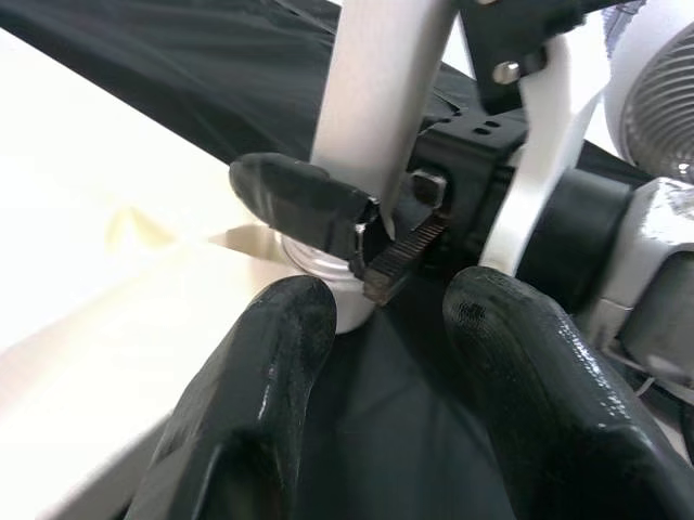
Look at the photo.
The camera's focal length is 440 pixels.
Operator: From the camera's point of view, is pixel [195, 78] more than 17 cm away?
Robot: yes
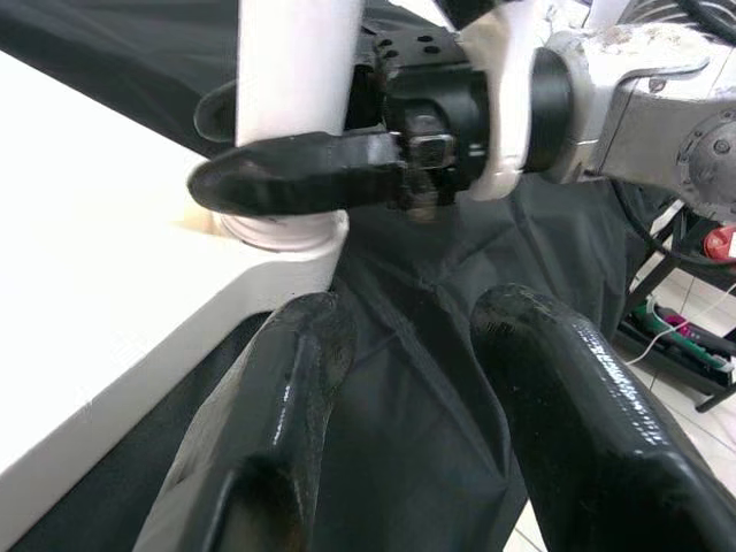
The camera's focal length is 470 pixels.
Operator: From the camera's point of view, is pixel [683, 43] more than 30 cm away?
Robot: no
